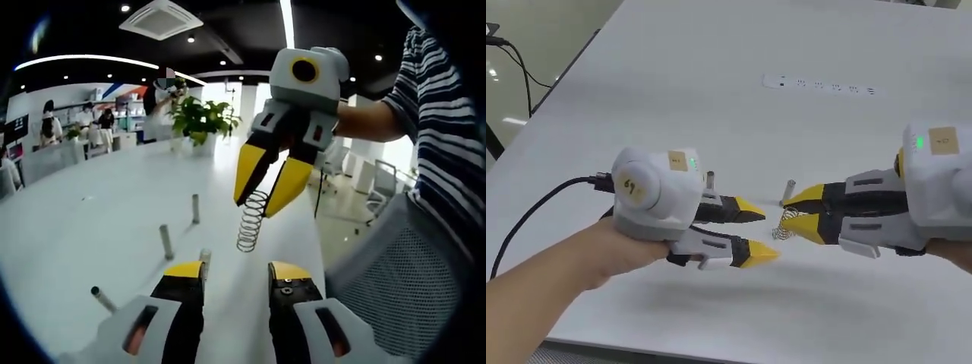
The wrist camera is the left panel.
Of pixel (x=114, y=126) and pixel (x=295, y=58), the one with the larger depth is pixel (x=114, y=126).
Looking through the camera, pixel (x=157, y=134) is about 1339mm away.
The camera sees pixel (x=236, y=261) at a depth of 219mm.
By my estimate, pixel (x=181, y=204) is 351mm from the camera.
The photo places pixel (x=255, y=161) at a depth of 118mm.
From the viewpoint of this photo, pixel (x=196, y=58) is 3519mm away.
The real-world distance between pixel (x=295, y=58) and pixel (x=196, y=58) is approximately 5253mm.
